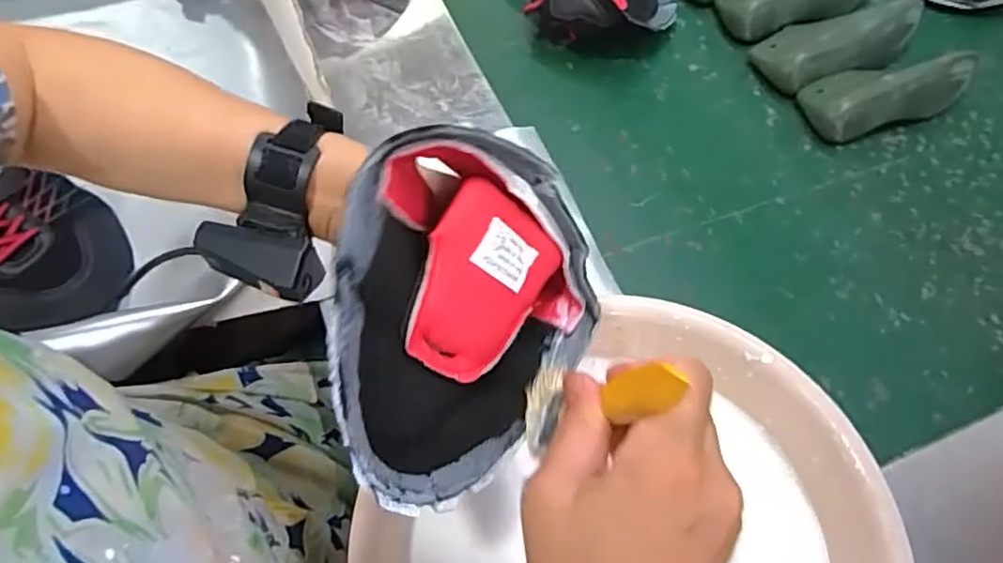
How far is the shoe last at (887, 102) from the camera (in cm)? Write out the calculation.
Endpoints: (802, 113), (978, 60)
Real size ≈ 20.1 cm
Apparent size = sqrt((978 - 802)^2 + (113 - 60)^2) = 184 px
Focal length ≈ 660 px
Distance from the camera = focal length * real size / apparent size = 660 * 20.1 / 184 = 72.1 cm
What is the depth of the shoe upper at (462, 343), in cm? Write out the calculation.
Endpoints: (445, 125), (445, 505)
Real size ≈ 19.5 cm
Apparent size = 505 - 125 = 380 px
Distance from the camera = focal length * real size / apparent size = 660 * 19.5 / 380 = 33.9 cm
